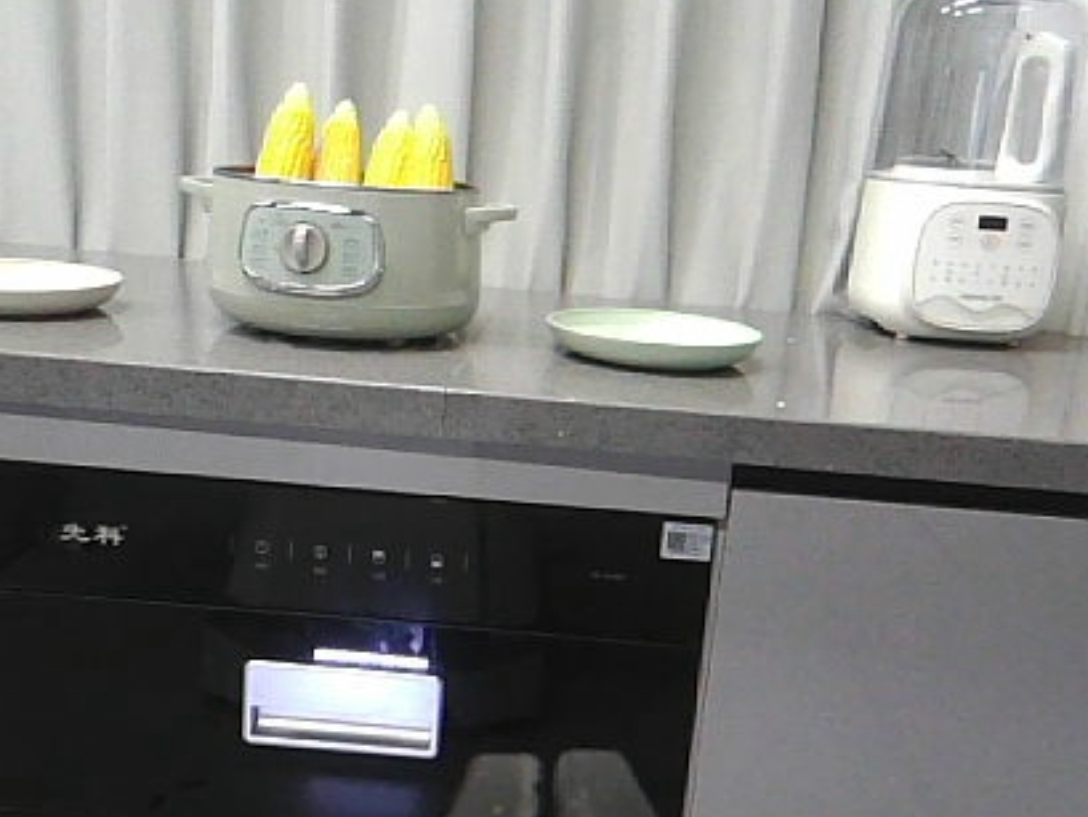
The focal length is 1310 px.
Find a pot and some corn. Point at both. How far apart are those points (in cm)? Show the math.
Pot: at (331, 259), depth ~ 116.0 cm
Corn: at (291, 137), depth ~ 126.1 cm
Offset across the image ~ 14.7 cm
Depth offset = 126.1 - 116.0 = 10.1 cm
Straight-line distance = sqrt(offset across the image**2 + depth offset**2) = sqrt(14.7**2 + 10.1**2) = 17.8 cm
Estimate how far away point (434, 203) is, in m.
1.179
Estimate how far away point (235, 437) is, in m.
1.057
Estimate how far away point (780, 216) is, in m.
1.609
